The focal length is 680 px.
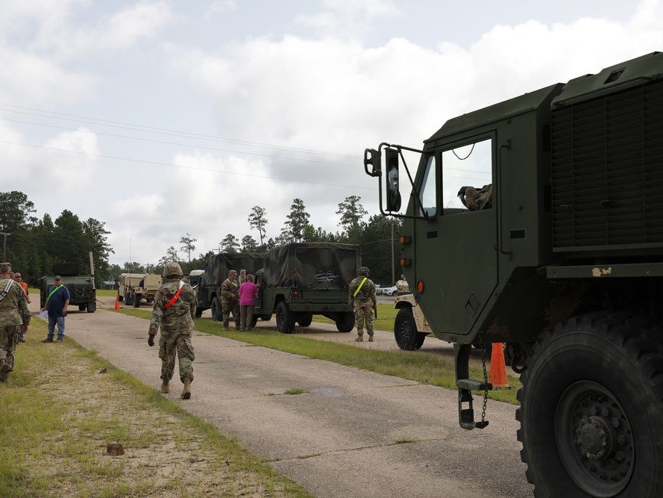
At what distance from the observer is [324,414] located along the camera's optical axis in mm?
7969

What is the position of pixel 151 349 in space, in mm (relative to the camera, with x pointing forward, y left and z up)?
(15422, 4115, -2305)

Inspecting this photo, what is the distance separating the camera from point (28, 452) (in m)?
6.16

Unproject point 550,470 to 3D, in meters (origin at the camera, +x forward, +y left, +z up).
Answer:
(4.06, -1.30, -1.31)

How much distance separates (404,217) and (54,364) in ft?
32.0

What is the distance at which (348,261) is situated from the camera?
67.5 feet

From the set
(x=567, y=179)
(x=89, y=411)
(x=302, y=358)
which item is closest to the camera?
(x=567, y=179)

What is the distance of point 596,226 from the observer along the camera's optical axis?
13.6 ft

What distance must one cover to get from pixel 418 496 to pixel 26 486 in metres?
2.97

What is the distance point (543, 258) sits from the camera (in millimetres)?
4511

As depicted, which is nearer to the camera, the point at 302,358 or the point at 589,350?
the point at 589,350

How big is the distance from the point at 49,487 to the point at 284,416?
124 inches

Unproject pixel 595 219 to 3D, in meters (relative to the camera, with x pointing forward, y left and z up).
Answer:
(4.14, -1.60, 0.18)

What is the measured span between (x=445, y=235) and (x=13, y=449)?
440cm

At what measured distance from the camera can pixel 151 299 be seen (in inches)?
1630

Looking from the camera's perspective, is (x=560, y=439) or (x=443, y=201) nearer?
(x=560, y=439)

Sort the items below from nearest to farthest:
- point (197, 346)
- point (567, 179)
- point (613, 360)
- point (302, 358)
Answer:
point (613, 360) → point (567, 179) → point (302, 358) → point (197, 346)

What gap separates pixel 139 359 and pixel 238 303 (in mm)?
8154

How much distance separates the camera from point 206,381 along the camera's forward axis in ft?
35.0

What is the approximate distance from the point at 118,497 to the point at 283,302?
15.1 m

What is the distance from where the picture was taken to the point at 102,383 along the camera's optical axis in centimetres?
1042

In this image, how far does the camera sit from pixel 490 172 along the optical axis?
4.98 metres
